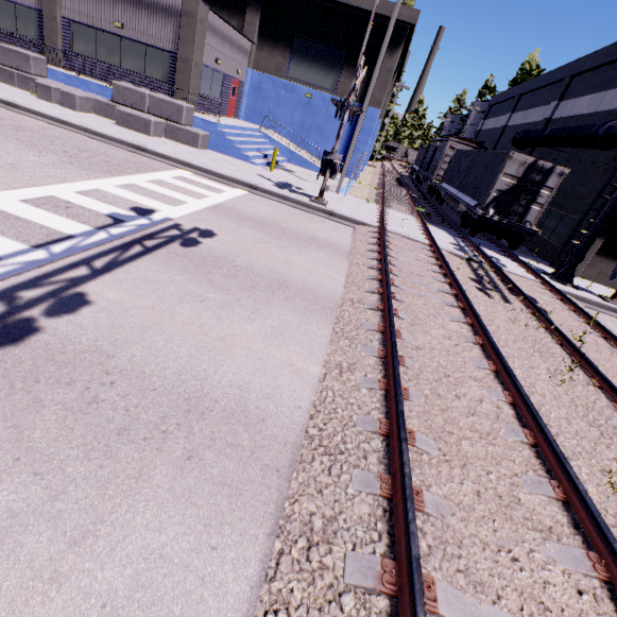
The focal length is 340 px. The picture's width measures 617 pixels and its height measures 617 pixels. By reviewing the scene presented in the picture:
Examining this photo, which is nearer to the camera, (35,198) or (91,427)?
(91,427)

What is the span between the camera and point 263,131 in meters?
23.5

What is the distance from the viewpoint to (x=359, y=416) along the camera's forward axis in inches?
165

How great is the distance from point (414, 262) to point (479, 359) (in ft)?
16.5

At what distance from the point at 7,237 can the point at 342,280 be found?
641cm

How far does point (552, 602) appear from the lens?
9.69 feet

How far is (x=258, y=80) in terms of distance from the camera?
81.3 ft

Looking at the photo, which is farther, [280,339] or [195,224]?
[195,224]

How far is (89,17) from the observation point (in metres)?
17.8

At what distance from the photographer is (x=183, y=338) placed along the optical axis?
15.5 ft

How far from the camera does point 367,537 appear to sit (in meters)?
2.95

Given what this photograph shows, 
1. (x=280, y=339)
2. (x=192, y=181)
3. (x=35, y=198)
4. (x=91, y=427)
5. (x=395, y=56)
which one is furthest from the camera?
(x=395, y=56)

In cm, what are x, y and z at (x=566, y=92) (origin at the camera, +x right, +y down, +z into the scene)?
(1668, -1398, 2165)

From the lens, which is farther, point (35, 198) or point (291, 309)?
point (35, 198)

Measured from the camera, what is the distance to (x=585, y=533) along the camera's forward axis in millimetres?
3655

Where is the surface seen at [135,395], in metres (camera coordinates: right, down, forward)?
(-1.87, 0.93, 3.69)

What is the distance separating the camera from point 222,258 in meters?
7.31

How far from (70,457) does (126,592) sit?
1213 millimetres

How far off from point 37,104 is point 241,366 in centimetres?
1866

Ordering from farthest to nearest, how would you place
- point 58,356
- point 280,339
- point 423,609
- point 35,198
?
1. point 35,198
2. point 280,339
3. point 58,356
4. point 423,609

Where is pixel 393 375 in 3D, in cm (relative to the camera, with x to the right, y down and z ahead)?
(120, 94, 487)

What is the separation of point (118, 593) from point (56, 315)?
337cm

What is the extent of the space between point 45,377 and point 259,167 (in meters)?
16.4
